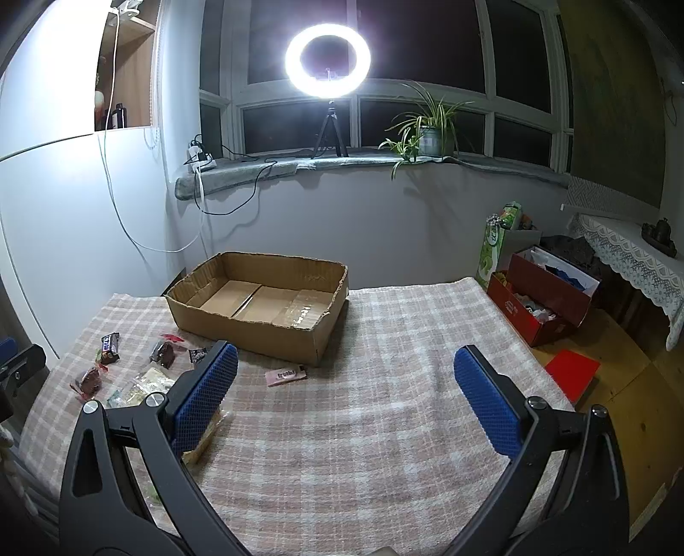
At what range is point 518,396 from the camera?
0.066m

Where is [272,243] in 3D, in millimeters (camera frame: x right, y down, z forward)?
(-233, -90, 844)

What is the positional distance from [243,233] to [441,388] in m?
0.759

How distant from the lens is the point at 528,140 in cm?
139.3

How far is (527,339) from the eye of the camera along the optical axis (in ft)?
2.082

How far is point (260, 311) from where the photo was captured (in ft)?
1.342

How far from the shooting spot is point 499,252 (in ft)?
2.596

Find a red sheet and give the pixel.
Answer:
[573,370]

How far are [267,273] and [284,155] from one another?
1.118m

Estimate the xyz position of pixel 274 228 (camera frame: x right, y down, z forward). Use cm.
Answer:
(-22.5, -13.6, 82.3)

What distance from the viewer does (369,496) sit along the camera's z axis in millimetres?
164

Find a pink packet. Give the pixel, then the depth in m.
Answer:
(285,375), 0.297 m

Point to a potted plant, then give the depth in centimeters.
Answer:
(432, 128), 67.7 centimeters

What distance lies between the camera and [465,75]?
1.204m

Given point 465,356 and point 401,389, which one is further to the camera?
point 401,389

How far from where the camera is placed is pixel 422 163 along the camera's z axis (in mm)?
752

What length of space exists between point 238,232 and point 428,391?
0.761m

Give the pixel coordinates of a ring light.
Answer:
(327,54)

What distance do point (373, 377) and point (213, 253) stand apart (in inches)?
30.17

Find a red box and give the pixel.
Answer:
(543, 300)

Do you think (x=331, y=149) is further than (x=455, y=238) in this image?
No
